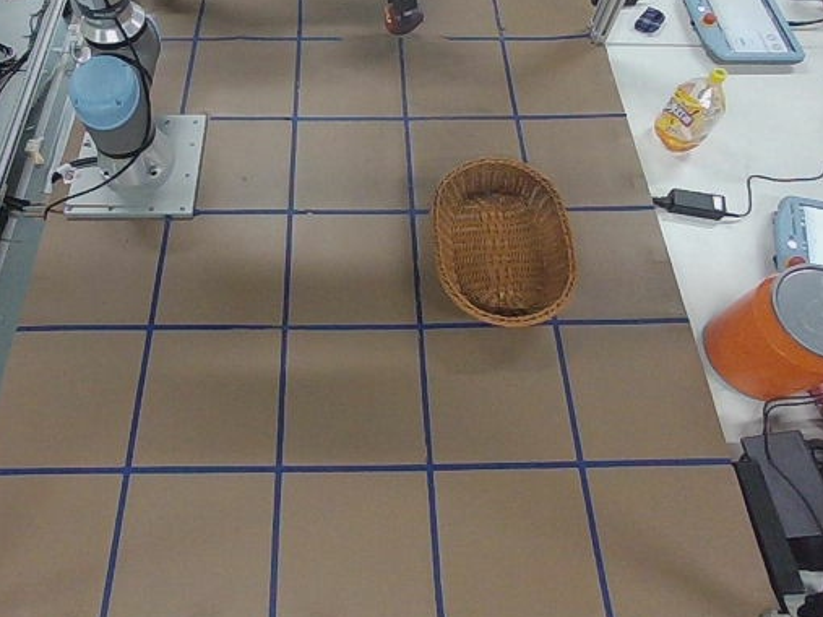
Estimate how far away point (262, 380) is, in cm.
101.8
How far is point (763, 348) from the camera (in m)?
0.96
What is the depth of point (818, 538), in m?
0.89
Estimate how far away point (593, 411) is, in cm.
98.4
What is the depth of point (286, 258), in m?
1.13
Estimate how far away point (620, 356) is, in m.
1.03
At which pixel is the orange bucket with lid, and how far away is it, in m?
(792, 332), 0.917 m
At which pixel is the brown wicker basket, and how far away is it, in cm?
(505, 241), 112.2 cm
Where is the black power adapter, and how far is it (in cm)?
(711, 207), 124.5 cm
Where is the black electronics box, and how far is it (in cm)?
(788, 494), 91.8 cm
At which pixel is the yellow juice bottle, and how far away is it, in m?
(687, 117), 1.269 m
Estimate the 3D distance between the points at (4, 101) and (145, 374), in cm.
165.6
